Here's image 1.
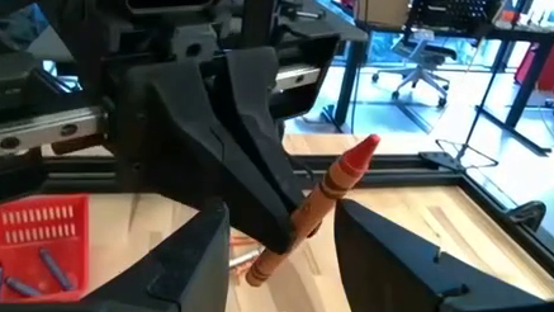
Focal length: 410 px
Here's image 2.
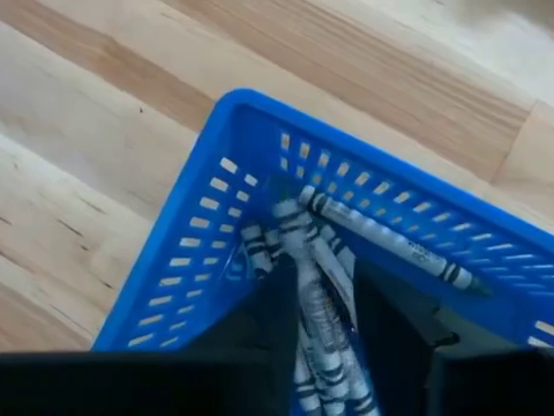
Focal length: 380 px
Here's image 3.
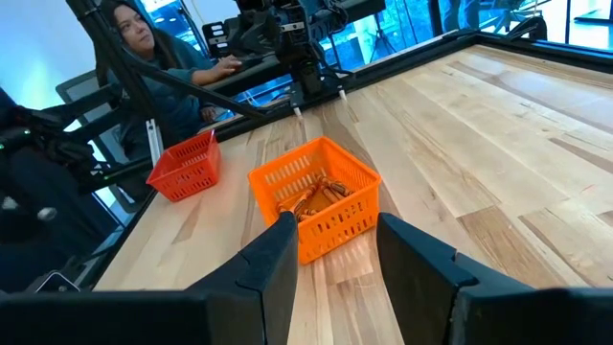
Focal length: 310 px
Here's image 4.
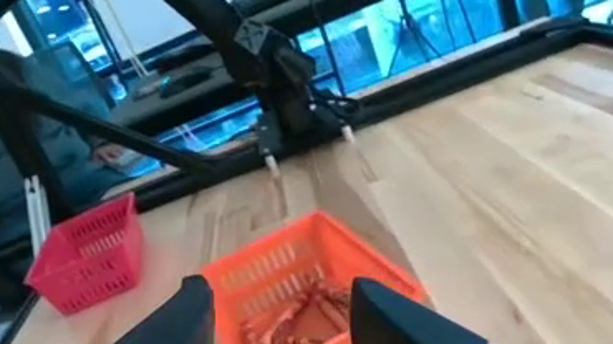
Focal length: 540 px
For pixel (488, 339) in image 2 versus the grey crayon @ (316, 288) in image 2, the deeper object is the grey crayon @ (316, 288) in image 2.
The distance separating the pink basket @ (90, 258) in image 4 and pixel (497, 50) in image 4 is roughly 1.9ft.
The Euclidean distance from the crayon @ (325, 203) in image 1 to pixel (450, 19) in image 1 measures 7.8ft.
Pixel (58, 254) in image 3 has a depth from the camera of 6.9ft.
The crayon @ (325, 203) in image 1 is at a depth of 0.4ft.
